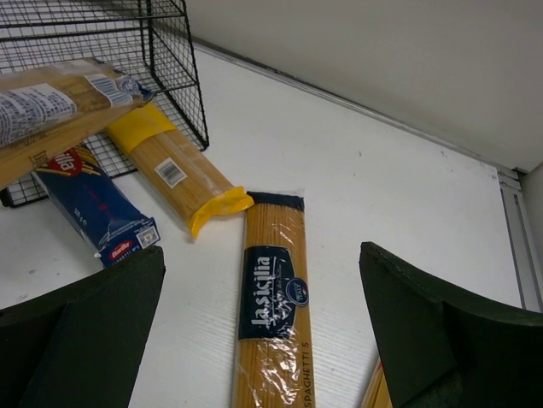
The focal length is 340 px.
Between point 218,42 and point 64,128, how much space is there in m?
0.515

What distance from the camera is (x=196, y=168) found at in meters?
0.423

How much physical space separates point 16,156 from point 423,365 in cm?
26.0

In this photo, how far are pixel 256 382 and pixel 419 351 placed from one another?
24.6 cm

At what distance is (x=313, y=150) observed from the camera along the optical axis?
54.7 centimetres

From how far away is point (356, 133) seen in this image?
23.71 inches

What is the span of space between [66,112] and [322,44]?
1.647ft

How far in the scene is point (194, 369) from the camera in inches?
12.48

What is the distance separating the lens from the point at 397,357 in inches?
4.13

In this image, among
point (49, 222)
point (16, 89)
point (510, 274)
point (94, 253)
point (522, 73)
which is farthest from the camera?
point (522, 73)

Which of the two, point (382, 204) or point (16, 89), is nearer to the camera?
point (16, 89)

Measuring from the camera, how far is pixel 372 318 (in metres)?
0.132

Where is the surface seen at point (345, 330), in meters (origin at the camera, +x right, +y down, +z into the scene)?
(0.083, 0.141, 0.374)

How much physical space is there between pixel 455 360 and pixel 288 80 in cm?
64.8

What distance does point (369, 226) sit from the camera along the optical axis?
18.72 inches

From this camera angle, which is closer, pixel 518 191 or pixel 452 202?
pixel 452 202

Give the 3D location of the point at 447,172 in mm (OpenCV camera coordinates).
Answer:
(312, -56, 592)

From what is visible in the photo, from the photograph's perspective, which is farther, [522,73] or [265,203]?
[522,73]

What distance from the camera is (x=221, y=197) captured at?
1.328ft

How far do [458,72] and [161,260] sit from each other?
618 mm

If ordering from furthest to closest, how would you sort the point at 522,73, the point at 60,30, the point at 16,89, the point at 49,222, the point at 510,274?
the point at 60,30 > the point at 522,73 > the point at 510,274 > the point at 49,222 > the point at 16,89

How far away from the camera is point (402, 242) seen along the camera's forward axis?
0.472m

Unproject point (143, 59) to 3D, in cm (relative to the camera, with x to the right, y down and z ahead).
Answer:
(-22.7, -25.5, 59.5)
